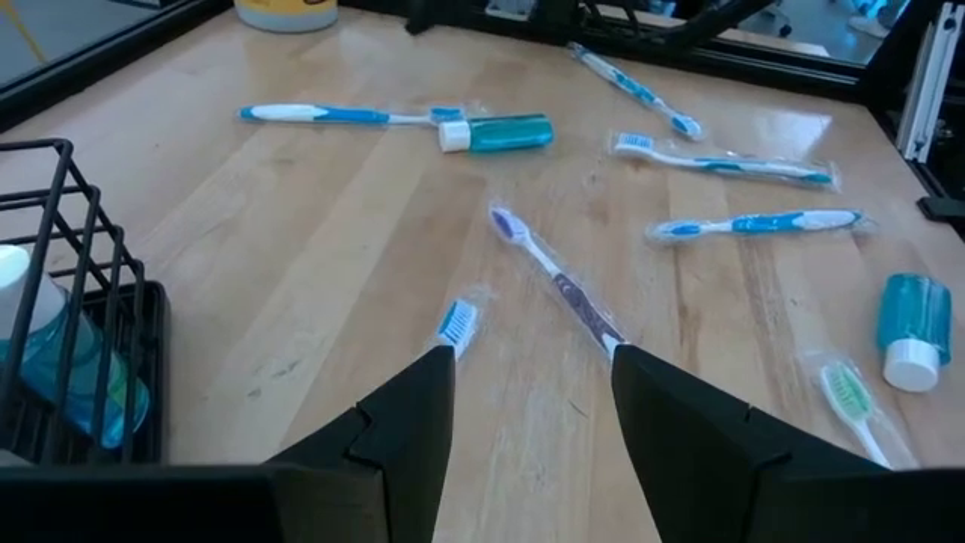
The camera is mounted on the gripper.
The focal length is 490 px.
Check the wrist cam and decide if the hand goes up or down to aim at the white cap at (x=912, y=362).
Down

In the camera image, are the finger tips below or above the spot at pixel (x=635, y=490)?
Above

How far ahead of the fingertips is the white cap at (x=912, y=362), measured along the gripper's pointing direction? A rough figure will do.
0.14 metres

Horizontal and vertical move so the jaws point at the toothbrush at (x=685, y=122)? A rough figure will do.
0.17 metres right, 0.04 metres up

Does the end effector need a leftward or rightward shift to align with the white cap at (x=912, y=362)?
Right

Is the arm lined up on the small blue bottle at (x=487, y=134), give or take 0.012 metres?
No

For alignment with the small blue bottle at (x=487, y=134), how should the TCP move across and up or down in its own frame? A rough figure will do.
0.01 metres left, 0.03 metres up

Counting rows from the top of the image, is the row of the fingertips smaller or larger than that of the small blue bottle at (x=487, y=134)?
Larger

